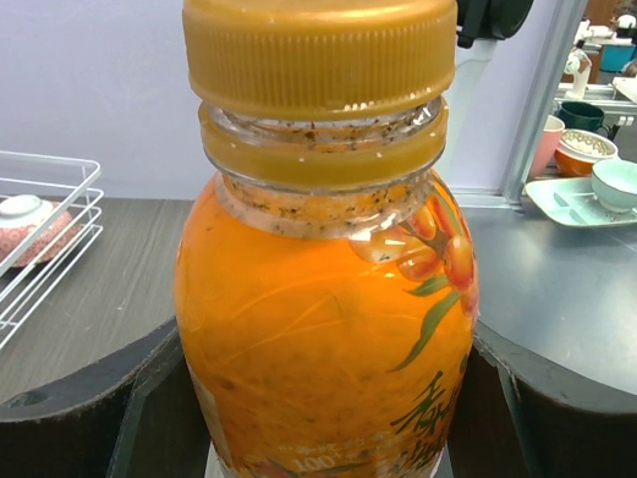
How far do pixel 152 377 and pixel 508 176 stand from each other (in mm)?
828

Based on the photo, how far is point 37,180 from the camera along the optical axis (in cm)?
81.5

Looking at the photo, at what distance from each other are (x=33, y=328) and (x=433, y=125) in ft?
2.012

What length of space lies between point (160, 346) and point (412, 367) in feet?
0.181

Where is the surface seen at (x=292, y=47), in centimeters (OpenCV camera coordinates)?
(-0.3, -2.2, 5.5)

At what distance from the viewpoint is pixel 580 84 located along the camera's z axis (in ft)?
3.864

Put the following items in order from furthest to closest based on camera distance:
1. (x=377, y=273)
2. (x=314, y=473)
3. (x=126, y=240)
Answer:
(x=126, y=240)
(x=314, y=473)
(x=377, y=273)

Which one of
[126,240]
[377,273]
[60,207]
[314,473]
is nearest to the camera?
[377,273]

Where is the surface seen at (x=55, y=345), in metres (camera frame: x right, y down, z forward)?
(-0.295, 0.119, 0.544)

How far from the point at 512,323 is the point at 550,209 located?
10.75 inches

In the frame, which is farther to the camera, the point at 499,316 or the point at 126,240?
the point at 126,240

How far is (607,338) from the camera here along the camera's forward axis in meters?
0.579

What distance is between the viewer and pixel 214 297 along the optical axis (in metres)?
0.078

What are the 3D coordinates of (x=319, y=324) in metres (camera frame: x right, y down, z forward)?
(0.000, 0.013, 0.072)

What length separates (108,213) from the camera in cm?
75.2

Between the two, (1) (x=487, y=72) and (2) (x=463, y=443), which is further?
(1) (x=487, y=72)

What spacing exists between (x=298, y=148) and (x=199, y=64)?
0.054 ft

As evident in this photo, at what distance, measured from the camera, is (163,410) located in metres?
0.094

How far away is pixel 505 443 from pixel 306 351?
0.041 m

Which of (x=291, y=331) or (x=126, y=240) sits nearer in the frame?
(x=291, y=331)

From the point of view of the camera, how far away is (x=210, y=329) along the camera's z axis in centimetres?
8.0

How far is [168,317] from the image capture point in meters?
0.586

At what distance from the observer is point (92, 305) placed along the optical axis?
0.596 m
